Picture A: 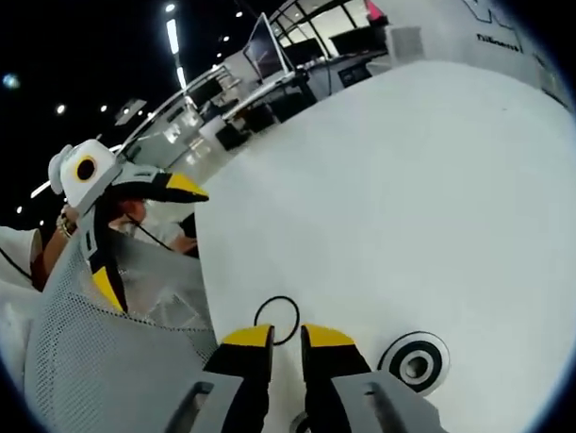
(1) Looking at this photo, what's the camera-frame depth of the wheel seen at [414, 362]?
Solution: 69 millimetres.
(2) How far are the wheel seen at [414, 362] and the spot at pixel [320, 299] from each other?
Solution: 90 millimetres.
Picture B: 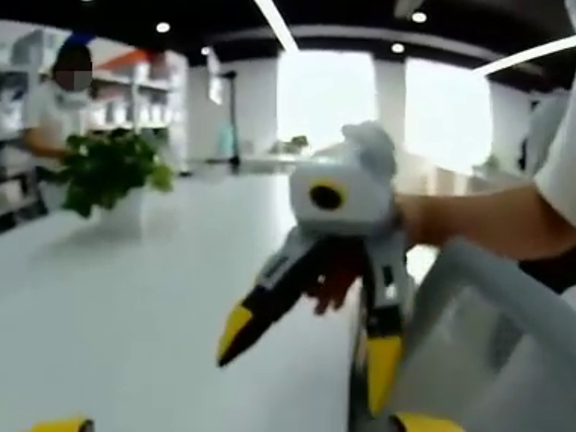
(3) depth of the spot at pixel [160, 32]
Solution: 3858 millimetres.
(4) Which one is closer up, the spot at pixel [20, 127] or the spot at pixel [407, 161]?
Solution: The spot at pixel [20, 127].
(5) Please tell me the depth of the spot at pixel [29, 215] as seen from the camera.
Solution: 2169 millimetres.
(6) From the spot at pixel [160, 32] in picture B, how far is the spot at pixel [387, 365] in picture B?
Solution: 4956 millimetres.
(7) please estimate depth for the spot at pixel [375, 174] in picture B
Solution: 220 millimetres.
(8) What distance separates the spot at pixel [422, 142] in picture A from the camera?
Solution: 208 millimetres.
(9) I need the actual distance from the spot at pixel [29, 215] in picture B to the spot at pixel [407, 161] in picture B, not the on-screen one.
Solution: 5016 millimetres.
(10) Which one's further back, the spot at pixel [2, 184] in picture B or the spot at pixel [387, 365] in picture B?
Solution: The spot at pixel [2, 184] in picture B.
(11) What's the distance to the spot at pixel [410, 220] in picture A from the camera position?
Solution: 151 millimetres.
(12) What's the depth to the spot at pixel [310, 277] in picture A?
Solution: 164 millimetres.
